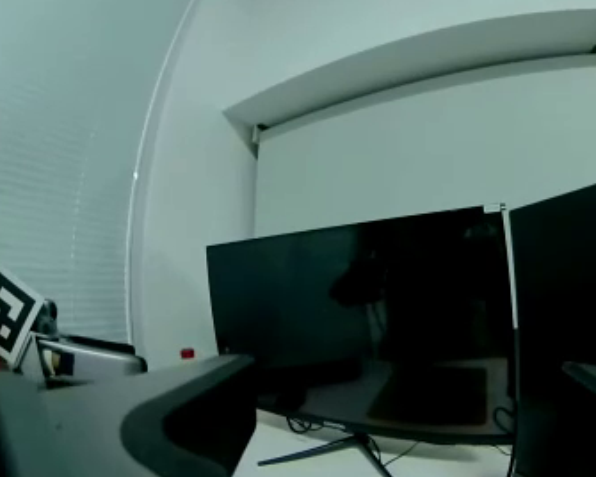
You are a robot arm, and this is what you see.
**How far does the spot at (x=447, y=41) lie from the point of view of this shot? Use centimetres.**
Estimated at 56.9 centimetres.

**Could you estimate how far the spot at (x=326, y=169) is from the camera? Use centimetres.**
About 88.1 centimetres from the camera.

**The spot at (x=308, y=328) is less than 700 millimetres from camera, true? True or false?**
true

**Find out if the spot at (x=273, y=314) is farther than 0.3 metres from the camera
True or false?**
true

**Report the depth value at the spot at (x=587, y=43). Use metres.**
Looks like 0.364 metres.

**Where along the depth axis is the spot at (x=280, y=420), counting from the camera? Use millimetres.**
About 663 millimetres from the camera.

